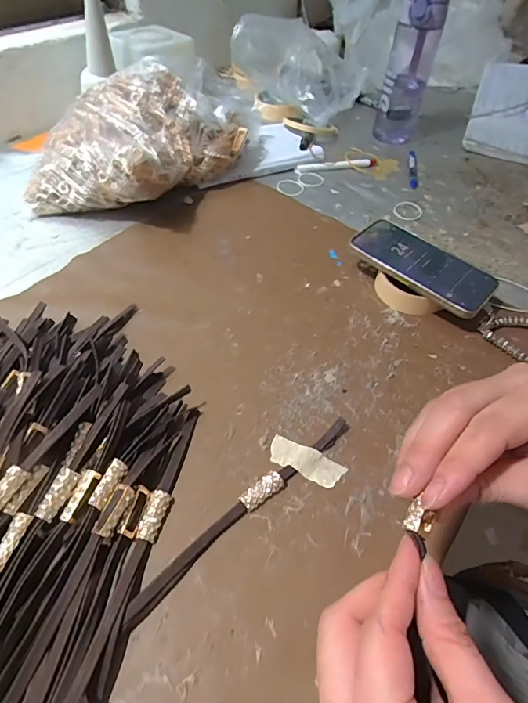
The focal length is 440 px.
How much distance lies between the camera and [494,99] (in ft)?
2.735

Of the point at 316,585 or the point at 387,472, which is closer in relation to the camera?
the point at 316,585

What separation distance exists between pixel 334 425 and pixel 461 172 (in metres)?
0.556

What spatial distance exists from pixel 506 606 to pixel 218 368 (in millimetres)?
374

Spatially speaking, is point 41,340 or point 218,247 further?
point 218,247

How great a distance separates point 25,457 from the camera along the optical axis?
0.990 ft

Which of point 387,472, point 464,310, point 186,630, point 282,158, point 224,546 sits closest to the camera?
point 186,630

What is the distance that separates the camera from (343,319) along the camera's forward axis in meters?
0.471

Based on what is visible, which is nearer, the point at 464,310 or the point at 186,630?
the point at 186,630

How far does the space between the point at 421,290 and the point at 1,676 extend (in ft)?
1.495

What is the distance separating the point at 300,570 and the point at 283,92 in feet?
2.550

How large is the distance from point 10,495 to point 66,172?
0.401 metres

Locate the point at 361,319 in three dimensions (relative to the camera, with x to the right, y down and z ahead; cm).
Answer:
(10.5, -3.5, 47.1)

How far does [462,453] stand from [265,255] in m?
0.382

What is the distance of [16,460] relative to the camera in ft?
0.978

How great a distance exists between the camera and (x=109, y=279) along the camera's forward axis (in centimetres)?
48.3

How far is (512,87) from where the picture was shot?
83.0cm

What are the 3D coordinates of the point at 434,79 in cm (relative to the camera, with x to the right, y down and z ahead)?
(37.1, -59.2, 94.9)

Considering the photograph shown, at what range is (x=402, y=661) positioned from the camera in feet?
0.527

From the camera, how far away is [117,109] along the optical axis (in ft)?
1.789

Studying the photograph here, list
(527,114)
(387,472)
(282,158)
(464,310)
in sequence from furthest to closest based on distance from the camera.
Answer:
1. (527,114)
2. (282,158)
3. (464,310)
4. (387,472)

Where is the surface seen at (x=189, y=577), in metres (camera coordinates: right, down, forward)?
(-0.050, 0.153, 0.296)

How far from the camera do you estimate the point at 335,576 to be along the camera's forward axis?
0.301 meters
